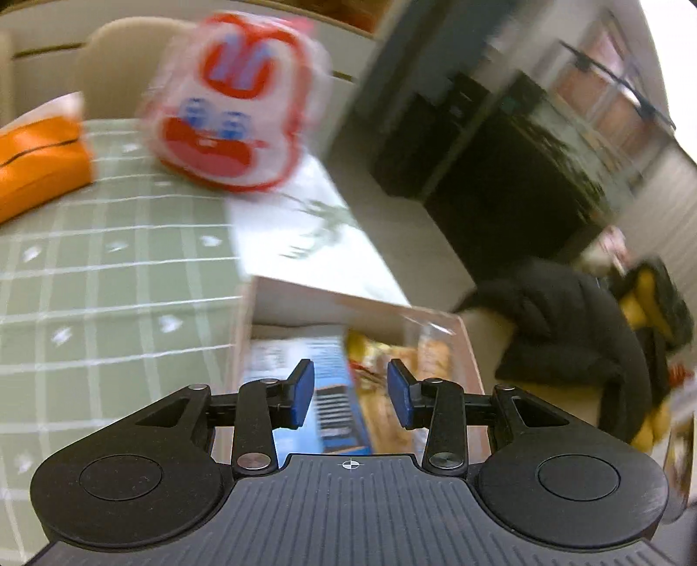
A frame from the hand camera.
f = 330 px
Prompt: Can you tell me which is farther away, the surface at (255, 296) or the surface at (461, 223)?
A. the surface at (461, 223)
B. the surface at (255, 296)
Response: A

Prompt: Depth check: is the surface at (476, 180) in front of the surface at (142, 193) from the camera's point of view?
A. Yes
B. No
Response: B

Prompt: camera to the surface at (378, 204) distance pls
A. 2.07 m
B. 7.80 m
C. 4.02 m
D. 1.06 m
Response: A

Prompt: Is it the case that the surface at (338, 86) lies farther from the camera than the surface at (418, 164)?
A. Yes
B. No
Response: B

